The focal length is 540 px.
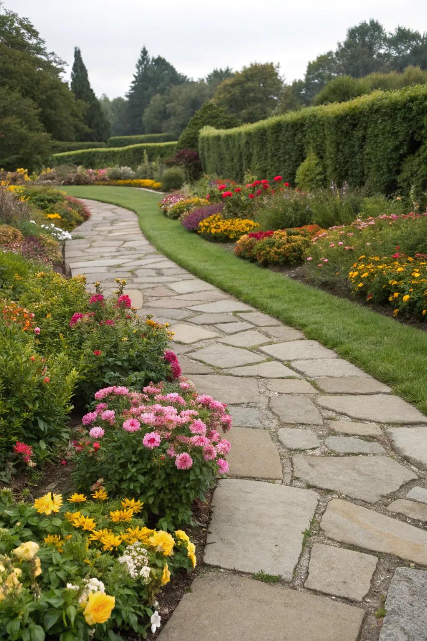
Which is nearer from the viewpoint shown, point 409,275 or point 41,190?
point 409,275

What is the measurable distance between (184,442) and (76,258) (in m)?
6.47

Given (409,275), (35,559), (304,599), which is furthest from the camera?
(409,275)

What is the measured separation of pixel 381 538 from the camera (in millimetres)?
2076

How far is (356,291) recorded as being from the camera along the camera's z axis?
539 cm

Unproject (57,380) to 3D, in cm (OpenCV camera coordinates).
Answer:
(-76, 29, 263)

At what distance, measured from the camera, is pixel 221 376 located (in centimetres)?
371

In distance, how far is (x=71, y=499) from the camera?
1956 mm

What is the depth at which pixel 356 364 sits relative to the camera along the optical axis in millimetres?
3865

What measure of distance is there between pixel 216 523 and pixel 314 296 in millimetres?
3669

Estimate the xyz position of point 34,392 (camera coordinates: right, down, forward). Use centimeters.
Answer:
(-82, 33, 248)

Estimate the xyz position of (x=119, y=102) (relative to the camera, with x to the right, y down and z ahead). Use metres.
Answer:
(-12.42, -28.71, 71.56)

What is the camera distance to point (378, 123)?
8.27 meters

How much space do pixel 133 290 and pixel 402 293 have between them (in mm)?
2849

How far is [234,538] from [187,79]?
70145 millimetres

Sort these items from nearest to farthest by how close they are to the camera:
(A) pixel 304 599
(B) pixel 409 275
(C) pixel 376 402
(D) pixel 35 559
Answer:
(D) pixel 35 559 → (A) pixel 304 599 → (C) pixel 376 402 → (B) pixel 409 275

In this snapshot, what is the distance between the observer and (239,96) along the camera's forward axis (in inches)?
1615

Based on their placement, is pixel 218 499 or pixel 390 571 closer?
pixel 390 571

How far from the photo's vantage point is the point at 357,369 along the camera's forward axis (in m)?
3.78

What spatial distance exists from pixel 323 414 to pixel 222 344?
1369mm

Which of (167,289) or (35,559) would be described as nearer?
(35,559)

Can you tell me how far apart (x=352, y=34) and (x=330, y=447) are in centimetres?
6328

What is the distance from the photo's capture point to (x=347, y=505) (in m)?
2.29
